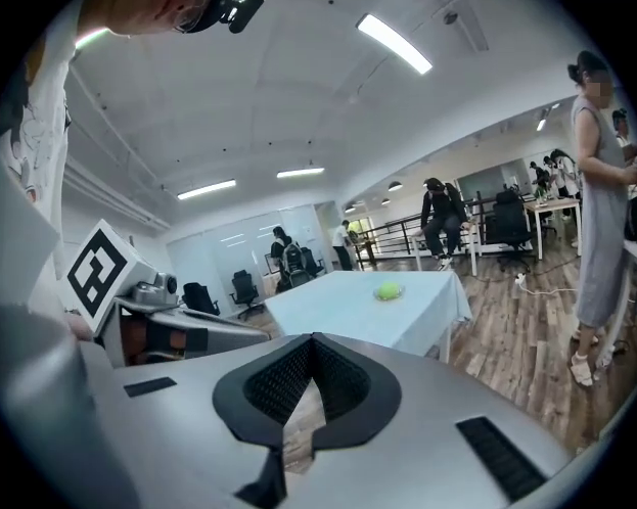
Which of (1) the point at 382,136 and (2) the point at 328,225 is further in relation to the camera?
(2) the point at 328,225

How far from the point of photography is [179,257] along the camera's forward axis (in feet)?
10.035

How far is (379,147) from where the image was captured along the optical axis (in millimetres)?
3176

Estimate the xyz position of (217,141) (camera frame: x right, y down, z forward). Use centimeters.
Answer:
(-201.8, -228.2, 236.5)

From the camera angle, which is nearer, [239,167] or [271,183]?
[239,167]

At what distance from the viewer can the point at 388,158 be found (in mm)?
3146

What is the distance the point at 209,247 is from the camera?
11.150ft

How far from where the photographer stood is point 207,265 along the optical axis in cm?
335.3

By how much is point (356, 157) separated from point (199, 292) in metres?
4.888

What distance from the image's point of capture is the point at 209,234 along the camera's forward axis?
341.1 centimetres

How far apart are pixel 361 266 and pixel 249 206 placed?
11.466 ft

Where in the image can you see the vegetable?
(388,291)

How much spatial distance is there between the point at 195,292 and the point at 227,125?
3.162 meters

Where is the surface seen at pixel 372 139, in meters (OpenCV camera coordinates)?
(1.339, -2.834, 3.202)

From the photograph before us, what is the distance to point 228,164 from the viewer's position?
3.041 meters

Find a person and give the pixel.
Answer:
(604, 230)

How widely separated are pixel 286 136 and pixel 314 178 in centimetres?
167.4

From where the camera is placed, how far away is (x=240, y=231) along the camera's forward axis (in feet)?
12.343

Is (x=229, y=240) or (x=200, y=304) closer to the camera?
(x=200, y=304)
